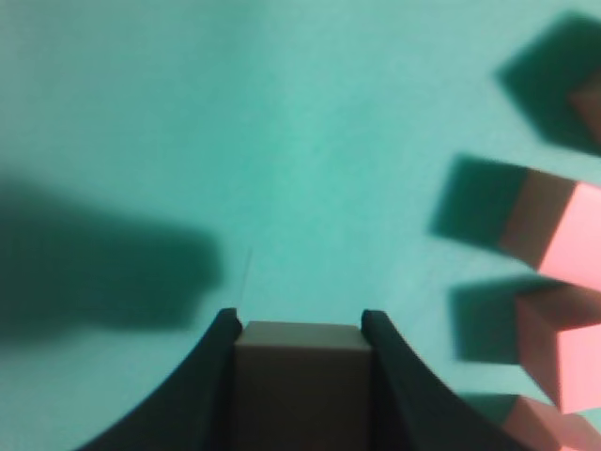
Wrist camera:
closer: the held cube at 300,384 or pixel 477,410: The held cube at 300,384.
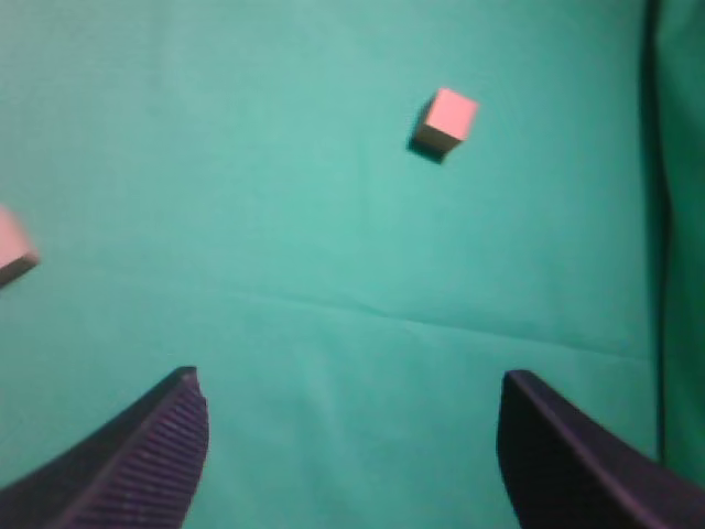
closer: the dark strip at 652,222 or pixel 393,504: Pixel 393,504.
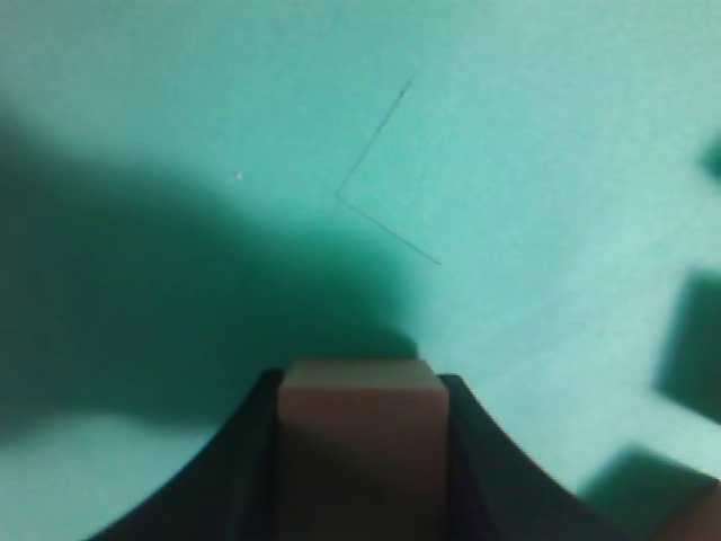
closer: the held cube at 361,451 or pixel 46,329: The held cube at 361,451.
